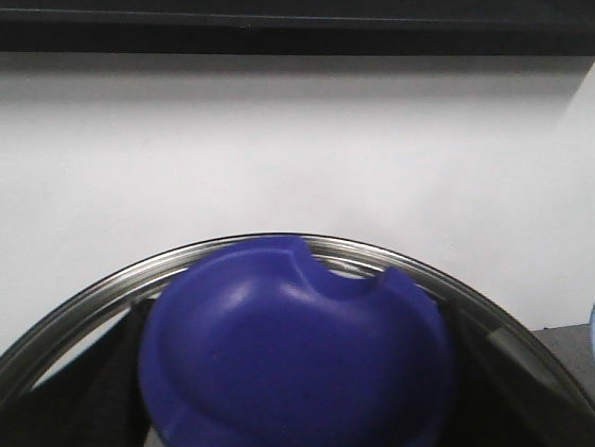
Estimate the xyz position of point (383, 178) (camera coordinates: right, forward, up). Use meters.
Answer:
(0.071, 0.433, 0.037)

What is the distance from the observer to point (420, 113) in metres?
0.413

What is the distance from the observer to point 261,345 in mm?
102

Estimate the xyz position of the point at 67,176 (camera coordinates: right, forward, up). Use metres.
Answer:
(-0.162, 0.369, 0.033)

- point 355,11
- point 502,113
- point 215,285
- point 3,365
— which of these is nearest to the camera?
point 215,285

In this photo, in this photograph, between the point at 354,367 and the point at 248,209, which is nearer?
the point at 354,367

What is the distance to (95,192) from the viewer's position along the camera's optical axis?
38.0cm

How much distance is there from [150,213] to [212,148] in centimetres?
7.0

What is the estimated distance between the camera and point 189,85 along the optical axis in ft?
1.183

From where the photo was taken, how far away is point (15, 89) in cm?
33.6

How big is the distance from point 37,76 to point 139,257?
15.1cm

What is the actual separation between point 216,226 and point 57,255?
11.9 centimetres

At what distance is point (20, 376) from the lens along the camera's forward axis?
0.171m

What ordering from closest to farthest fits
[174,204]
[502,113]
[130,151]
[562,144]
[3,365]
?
[3,365], [130,151], [174,204], [502,113], [562,144]

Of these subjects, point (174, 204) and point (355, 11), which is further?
point (174, 204)

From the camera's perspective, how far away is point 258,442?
89 millimetres

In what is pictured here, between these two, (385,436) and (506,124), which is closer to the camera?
(385,436)

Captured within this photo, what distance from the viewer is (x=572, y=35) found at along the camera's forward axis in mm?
344

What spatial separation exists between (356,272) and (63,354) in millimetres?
109

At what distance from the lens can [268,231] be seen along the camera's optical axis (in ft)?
1.414

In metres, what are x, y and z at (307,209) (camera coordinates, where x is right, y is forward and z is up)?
(0.008, 0.430, 0.011)

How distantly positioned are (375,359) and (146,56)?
30.3cm

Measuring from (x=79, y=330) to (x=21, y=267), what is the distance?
0.253 meters
